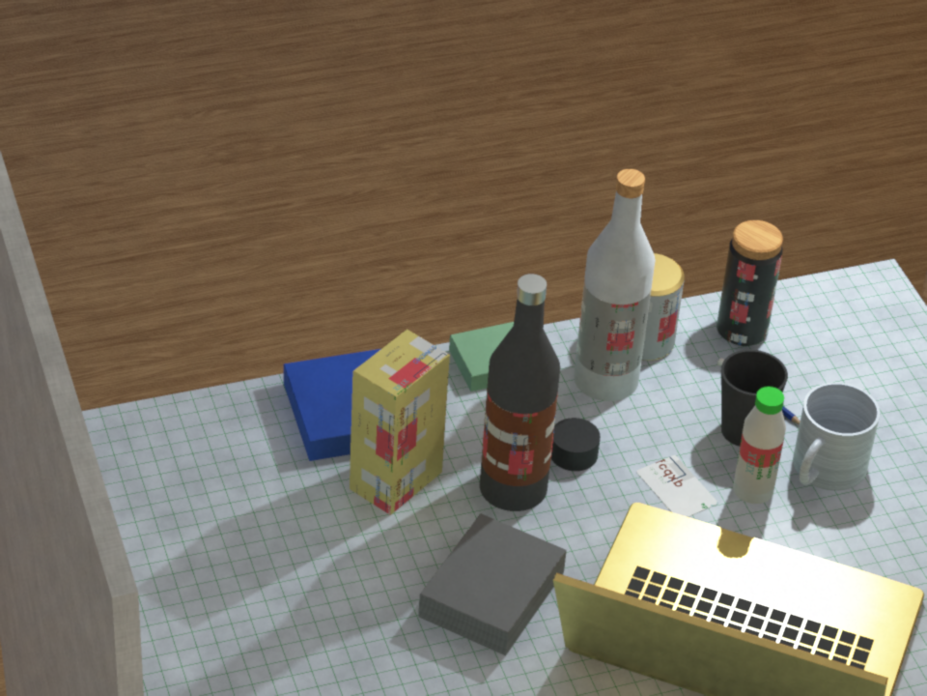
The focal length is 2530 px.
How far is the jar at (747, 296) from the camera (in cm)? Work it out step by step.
Physical size: about 15.7 cm
Edges: (739, 345), (760, 220)
Size in pixels = sqrt((760 - 739)^2 + (345 - 220)^2) = 127 px
Distance from the camera = focal length * physical size / size in pixels = 2530 * 15.7 / 127 = 312.8 cm
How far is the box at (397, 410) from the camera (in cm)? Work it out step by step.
Physical size: about 20.5 cm
Edges: (391, 513), (403, 332)
Size in pixels = sqrt((403 - 391)^2 + (513 - 332)^2) = 181 px
Distance from the camera = focal length * physical size / size in pixels = 2530 * 20.5 / 181 = 286.5 cm
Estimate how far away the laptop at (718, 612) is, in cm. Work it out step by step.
Physical size: about 33.2 cm
Edges: (597, 576), (900, 668)
Size in pixels = sqrt((900 - 597)^2 + (668 - 576)^2) = 317 px
Distance from the camera = focal length * physical size / size in pixels = 2530 * 33.2 / 317 = 265.0 cm
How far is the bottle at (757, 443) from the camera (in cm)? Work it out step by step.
Physical size: about 4.5 cm
Edges: (740, 441), (781, 448)
Size in pixels = sqrt((781 - 740)^2 + (448 - 441)^2) = 42 px
Distance from the camera = focal length * physical size / size in pixels = 2530 * 4.5 / 42 = 271.1 cm
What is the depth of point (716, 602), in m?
2.692
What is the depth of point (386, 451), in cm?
271.7
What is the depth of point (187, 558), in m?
2.716
